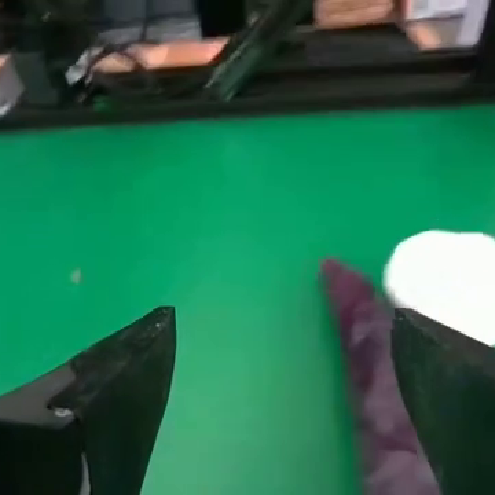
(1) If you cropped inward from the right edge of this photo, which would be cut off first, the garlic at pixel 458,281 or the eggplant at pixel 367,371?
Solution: The garlic.
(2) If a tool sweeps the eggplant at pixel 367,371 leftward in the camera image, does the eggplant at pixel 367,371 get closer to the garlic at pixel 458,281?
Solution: No.
